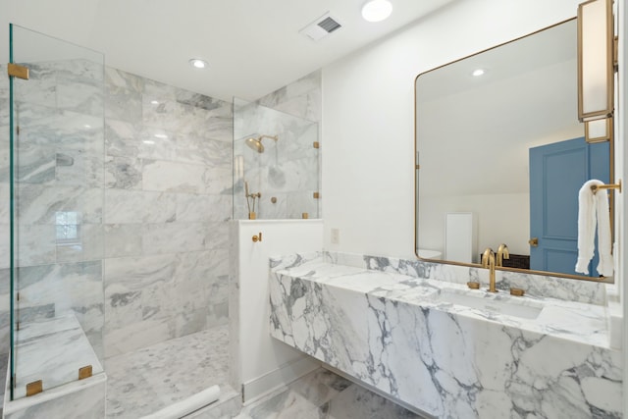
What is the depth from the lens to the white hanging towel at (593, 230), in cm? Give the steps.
Edge pixels: (592, 179), (587, 274)
Actual size parallel to the image plane: about 35.2 cm
Apparent size = sqrt((592 - 587)^2 + (274 - 179)^2) = 95 px
Focal length: about 300 px
Distance from the camera = focal length * actual size / apparent size = 300 * 35.2 / 95 = 111.2 cm
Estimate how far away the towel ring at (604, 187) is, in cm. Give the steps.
Edge pixels: (590, 189), (622, 185)
Actual size parallel to the image plane: about 11.1 cm
Apparent size = sqrt((622 - 590)^2 + (189 - 185)^2) = 32 px
Distance from the camera = focal length * actual size / apparent size = 300 * 11.1 / 32 = 104.1 cm
